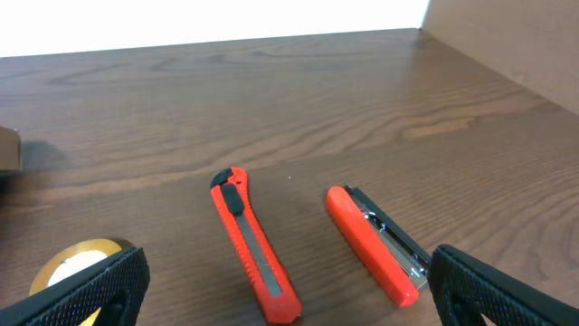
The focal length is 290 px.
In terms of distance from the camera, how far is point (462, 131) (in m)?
0.36

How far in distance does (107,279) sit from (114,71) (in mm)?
448

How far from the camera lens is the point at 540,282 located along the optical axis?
0.727 feet

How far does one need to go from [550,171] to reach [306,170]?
0.883 ft

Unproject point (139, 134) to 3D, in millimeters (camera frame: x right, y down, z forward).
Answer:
(-165, -31, 328)

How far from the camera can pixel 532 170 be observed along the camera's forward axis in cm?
31.8

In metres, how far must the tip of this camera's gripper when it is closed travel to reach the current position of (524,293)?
0.06

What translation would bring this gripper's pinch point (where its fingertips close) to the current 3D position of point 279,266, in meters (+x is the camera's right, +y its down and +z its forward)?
(-0.005, 0.040, 0.116)

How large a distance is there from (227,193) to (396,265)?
0.15 meters

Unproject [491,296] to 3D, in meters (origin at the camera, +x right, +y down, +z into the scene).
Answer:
(0.048, 0.031, 0.068)

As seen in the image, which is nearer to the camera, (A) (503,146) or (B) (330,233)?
(B) (330,233)

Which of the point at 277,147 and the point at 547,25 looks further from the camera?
the point at 547,25

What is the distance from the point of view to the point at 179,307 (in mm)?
197

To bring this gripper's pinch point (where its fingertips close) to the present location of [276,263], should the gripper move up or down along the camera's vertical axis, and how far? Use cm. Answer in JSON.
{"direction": "down", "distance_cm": 3.9}

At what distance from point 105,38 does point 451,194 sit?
55.3 centimetres

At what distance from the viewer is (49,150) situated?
0.30 m

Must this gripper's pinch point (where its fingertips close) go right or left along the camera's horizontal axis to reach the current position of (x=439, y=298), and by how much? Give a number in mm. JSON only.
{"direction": "right", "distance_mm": 48}

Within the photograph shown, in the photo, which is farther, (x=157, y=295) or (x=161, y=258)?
(x=161, y=258)

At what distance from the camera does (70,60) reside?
1.490ft

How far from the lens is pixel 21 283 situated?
7.97 inches

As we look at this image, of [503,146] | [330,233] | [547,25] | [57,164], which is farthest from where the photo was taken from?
[547,25]

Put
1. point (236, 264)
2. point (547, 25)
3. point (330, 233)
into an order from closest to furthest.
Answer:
point (236, 264)
point (330, 233)
point (547, 25)

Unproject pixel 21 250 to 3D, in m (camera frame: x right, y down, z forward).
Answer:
(-0.201, 0.067, 0.220)

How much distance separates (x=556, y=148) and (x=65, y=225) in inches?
20.56

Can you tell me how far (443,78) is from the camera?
0.47m

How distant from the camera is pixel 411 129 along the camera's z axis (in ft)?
1.19

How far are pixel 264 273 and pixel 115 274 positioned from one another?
14.2cm
